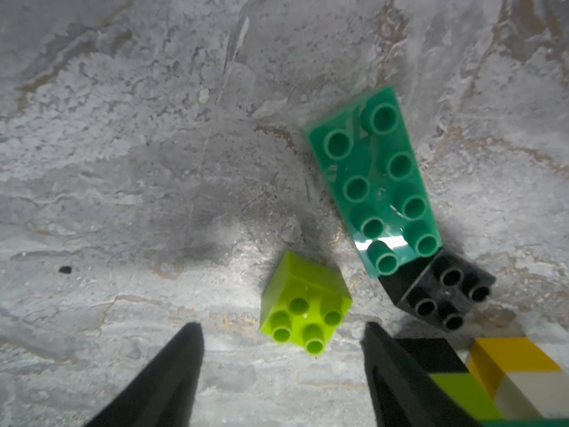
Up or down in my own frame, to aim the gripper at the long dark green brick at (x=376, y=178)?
It's up.
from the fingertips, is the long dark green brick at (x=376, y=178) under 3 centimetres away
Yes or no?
no
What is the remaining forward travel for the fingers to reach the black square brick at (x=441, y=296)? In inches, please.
Something like 0.5 inches.
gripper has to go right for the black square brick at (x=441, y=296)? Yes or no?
yes
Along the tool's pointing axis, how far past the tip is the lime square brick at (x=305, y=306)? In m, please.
Estimated 0.009 metres.
